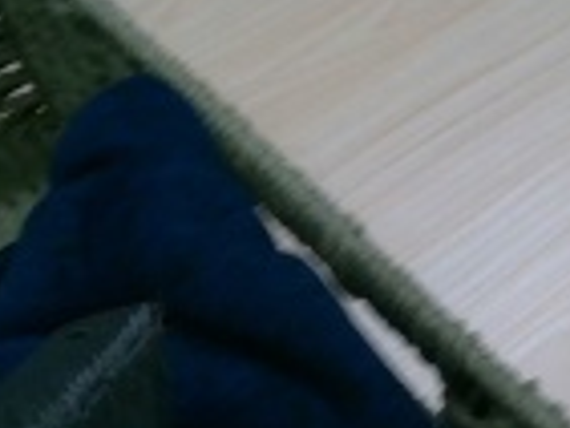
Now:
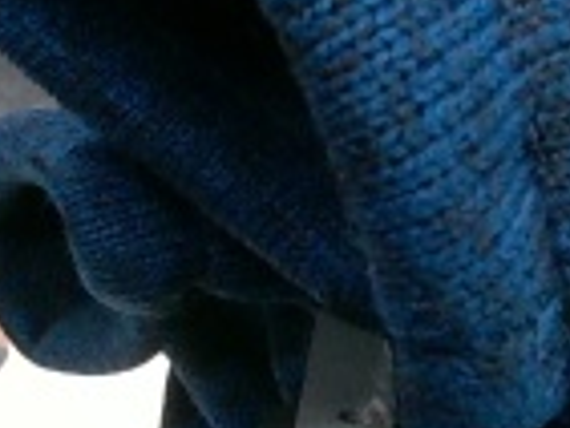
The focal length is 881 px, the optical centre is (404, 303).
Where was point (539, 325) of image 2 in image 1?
out of view
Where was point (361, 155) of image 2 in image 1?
out of view
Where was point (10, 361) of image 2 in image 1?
out of view
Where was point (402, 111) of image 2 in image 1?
out of view
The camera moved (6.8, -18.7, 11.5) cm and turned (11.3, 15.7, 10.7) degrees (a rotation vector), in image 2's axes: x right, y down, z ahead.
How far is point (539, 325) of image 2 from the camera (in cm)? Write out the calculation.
Match in image 1: out of view, so can't triangulate
Estimated depth ≈ 8.1 cm
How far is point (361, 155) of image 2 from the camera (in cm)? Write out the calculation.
Match in image 1: out of view, so can't triangulate
Estimated depth ≈ 7.1 cm
